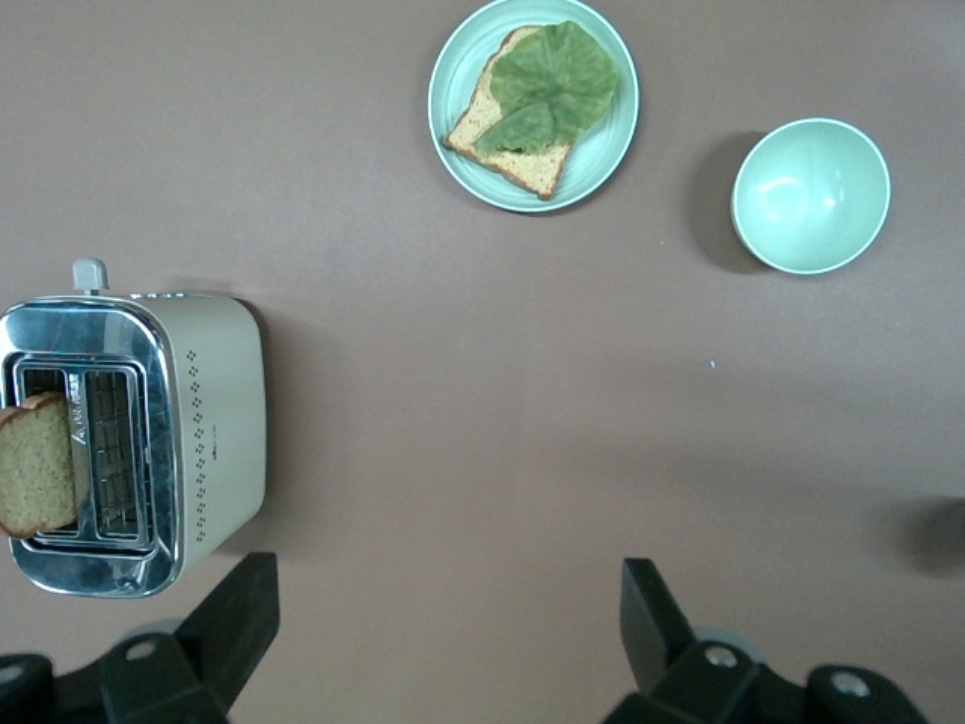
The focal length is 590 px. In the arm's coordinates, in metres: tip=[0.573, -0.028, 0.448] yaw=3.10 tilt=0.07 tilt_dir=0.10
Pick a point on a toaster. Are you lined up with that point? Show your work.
Toaster: pixel (180, 438)
Going straight down, the gripper lands at: (509, 385)
Error right in the image ≈ -0.262 m
Error up in the image ≈ -0.019 m
Image right, in the arm's axes = (cos(yaw), sin(yaw)) = (cos(3.10), sin(3.10)) = (-0.999, 0.042)
Image up, in the arm's axes = (-sin(yaw), cos(yaw)) = (-0.042, -0.999)
Move = error right × image right + error up × image up = -0.262 × (-0.999, 0.042) + (-0.019) × (-0.042, -0.999) = (0.263, 0.008) m
New position = tip + move = (0.573, -0.028) + (0.263, 0.008) = (0.836, -0.020) m
Distance to move = √(0.263² + 0.008²) = 0.263 m
Lined up (within 0.02 m)? 0.263 ≥ 0.02, so no
